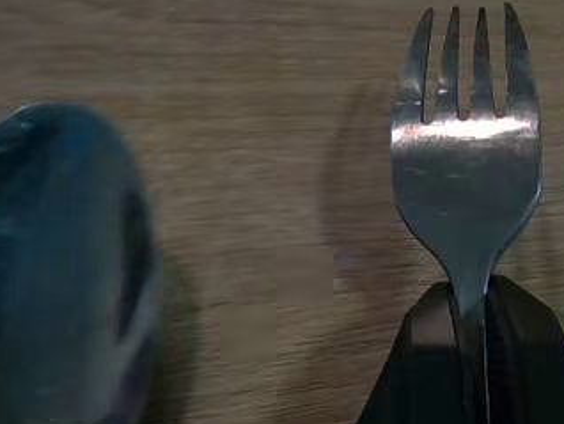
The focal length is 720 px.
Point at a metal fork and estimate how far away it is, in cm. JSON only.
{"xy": [467, 171], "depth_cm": 11.6}
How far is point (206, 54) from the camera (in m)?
0.160
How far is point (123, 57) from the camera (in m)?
0.154
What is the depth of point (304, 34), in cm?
17.1
